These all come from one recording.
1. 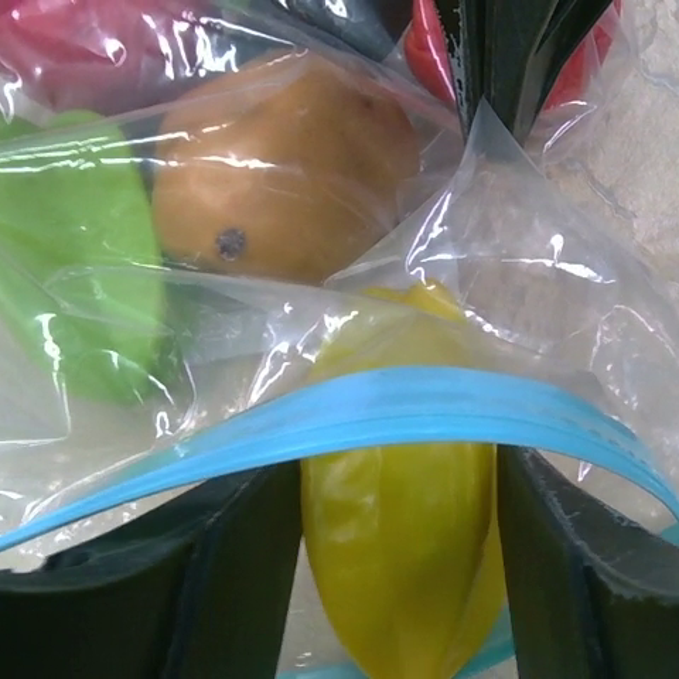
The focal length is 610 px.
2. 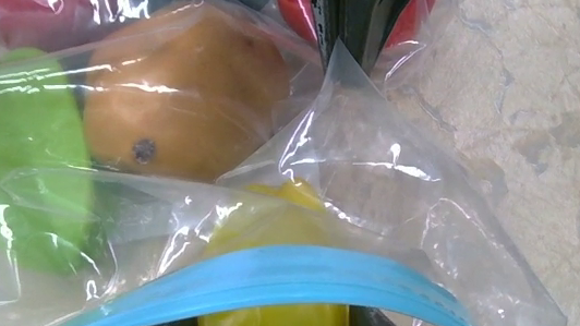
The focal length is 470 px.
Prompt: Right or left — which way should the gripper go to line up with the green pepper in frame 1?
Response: Left

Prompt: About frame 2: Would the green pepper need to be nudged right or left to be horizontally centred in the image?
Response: Right

